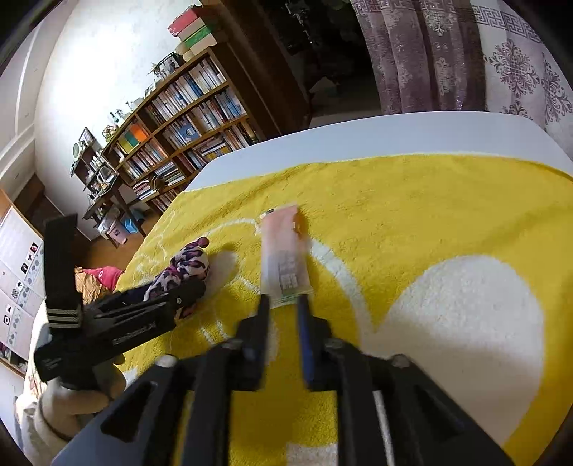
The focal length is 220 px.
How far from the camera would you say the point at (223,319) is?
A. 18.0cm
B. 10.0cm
A. 18.0cm
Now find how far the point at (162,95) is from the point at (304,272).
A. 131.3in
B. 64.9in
B. 64.9in
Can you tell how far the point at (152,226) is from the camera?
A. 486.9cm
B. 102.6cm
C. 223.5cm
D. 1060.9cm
C. 223.5cm
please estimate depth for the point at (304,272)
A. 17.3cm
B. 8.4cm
A. 17.3cm
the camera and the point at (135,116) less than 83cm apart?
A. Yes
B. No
B. No
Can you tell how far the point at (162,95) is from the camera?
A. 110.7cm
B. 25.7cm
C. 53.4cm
A. 110.7cm
